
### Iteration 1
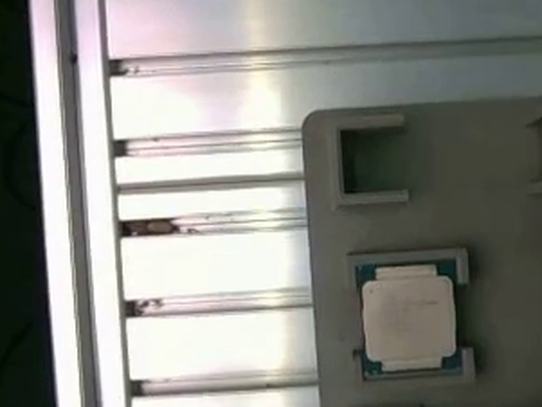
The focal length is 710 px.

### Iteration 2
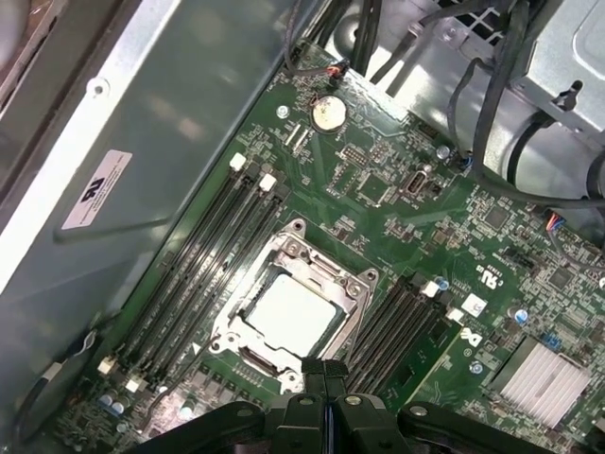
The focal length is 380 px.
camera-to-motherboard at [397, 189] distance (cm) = 23.6
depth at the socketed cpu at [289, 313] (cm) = 23.5
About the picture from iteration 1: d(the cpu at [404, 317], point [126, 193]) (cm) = 14.9
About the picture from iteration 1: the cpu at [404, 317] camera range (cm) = 32.7
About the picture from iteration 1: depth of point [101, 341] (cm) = 36.6
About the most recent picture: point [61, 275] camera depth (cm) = 13.9
